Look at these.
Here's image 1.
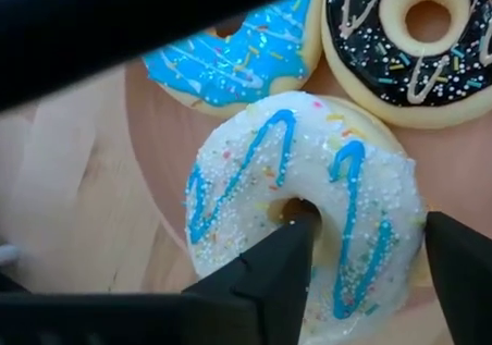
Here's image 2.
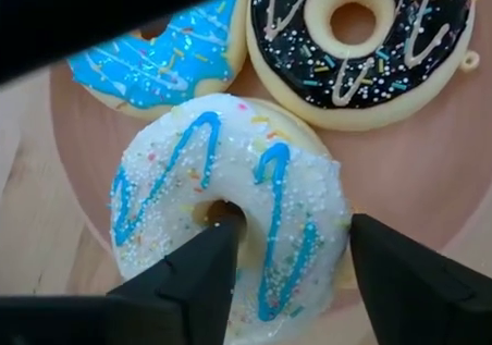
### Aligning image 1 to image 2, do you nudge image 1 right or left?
Left

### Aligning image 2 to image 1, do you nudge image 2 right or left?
Right

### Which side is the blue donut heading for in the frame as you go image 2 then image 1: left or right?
Right

